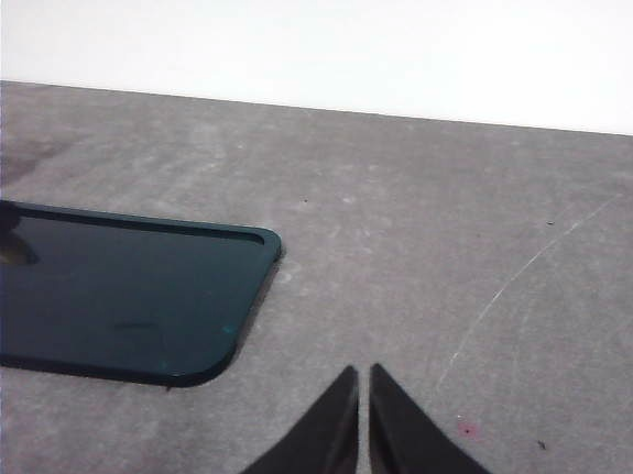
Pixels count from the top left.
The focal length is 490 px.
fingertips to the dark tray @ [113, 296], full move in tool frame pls Left 159 millimeters; down 64 millimeters; forward 187 millimeters.
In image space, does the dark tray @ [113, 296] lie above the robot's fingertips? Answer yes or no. Yes.
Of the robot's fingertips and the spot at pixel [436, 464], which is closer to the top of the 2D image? The robot's fingertips.
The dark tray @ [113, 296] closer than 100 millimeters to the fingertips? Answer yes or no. No.
